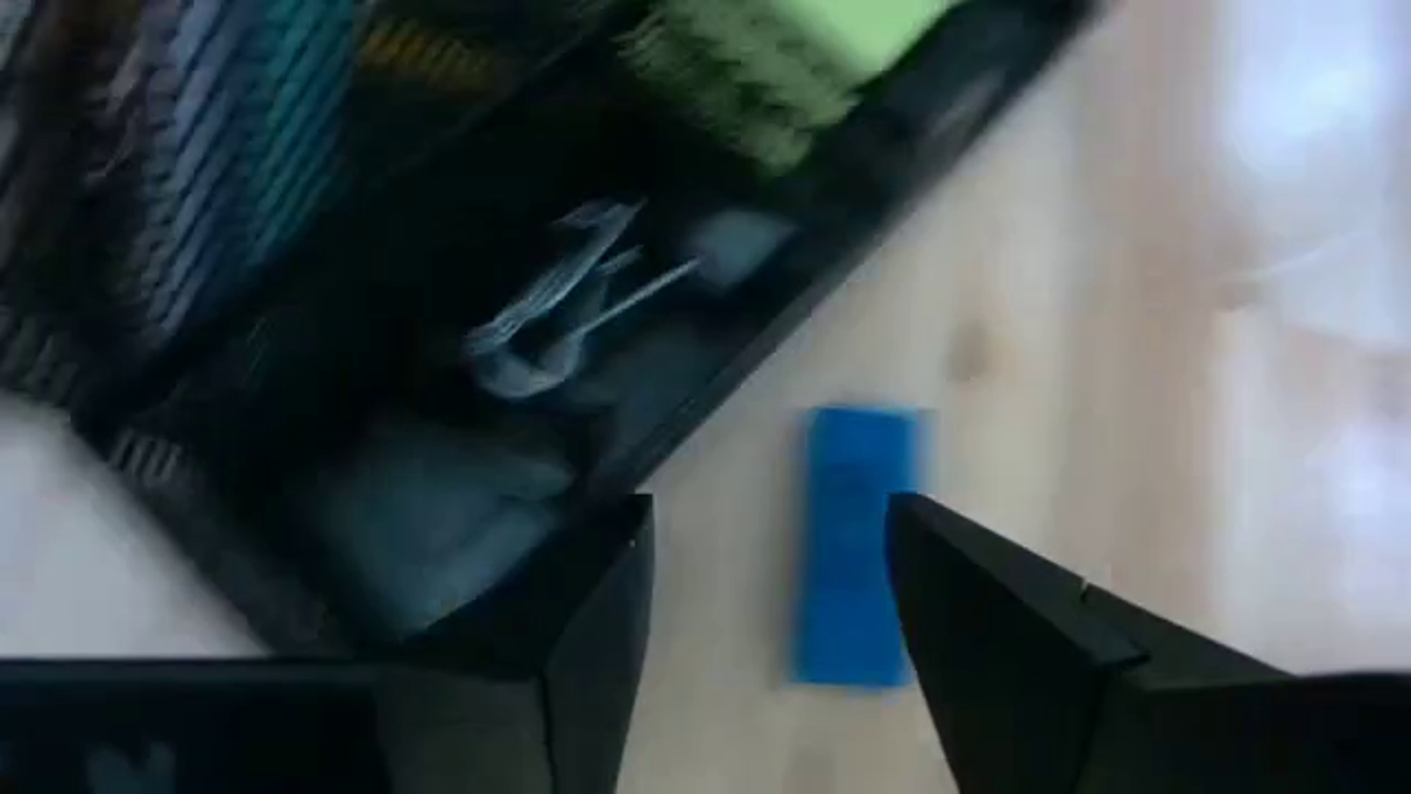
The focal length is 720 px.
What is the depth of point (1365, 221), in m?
0.174
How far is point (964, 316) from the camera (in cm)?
15.1
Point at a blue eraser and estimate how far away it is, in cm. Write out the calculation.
Position in the image: (856, 541)
Edge pixels: (849, 684), (866, 409)
Size in pixels = √((866 − 849)² + (684 − 409)²) = 276 px
Actual size ≈ 4.9 cm
Depth = focal length × actual size / size in pixels = 720 × 4.9 / 276 = 12.8 cm
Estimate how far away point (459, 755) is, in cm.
4.3
